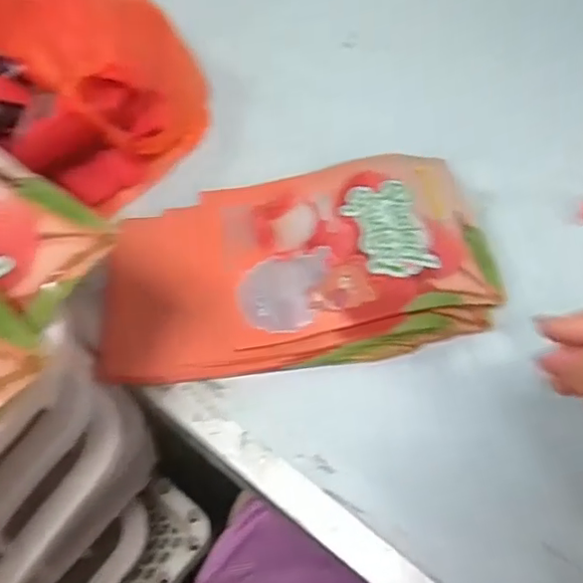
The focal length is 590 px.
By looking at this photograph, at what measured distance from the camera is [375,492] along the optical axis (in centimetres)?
39.8

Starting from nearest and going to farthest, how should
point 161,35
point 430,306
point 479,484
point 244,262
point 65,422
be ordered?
point 65,422 < point 479,484 < point 430,306 < point 244,262 < point 161,35

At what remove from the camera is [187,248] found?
0.480 m

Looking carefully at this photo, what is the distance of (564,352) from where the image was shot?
0.880 feet

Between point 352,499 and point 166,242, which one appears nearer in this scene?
point 352,499

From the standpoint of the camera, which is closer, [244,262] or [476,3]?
[244,262]

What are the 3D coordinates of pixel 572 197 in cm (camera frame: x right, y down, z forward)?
(24.3, -8.1, 51.0)

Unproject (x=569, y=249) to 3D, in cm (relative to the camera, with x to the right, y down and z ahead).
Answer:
(22.8, -3.5, 48.4)

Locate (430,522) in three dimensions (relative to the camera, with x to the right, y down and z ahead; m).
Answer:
(0.091, 0.152, 0.387)

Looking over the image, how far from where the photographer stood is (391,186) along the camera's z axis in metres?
0.497

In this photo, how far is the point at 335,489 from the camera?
39.9 centimetres

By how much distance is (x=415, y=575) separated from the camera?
0.364 m

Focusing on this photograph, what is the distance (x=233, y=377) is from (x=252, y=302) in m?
0.059

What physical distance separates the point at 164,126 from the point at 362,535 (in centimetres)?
41.4

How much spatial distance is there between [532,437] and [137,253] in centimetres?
32.3

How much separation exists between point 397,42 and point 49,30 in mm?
422

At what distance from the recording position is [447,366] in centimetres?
44.3

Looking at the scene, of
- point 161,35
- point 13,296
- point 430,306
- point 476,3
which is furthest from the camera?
point 476,3

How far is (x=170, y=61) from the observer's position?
22.25 inches

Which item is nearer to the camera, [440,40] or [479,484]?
[479,484]

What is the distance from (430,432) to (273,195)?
23.5cm

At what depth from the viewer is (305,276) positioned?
464mm

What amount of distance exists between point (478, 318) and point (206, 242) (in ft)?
0.738
